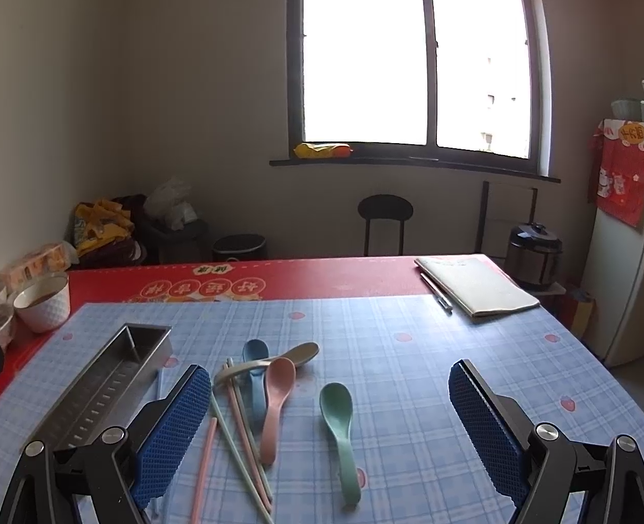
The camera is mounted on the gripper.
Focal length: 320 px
How far does the camera sit from the spot at (237, 476)?
Options: 10 in | 5 in | 18 in | 3 in
-> 10 in
Who's closer to the camera, the spot at (216, 522) or the spot at (107, 172)?
Options: the spot at (107, 172) | the spot at (216, 522)
-> the spot at (216, 522)
Along the viewing direction, how far away is the spot at (581, 286)?
Options: 57 in | 115 in
-> 57 in
Find the distance between the spot at (453, 333) and the camera.
Options: 18 in | 40 in | 8 in
-> 18 in
Depth to the spot at (121, 174), please.
Options: 75 in | 52 in
-> 52 in
From this vantage point, how far off is the spot at (420, 136)?
Options: 105 in | 58 in
-> 58 in
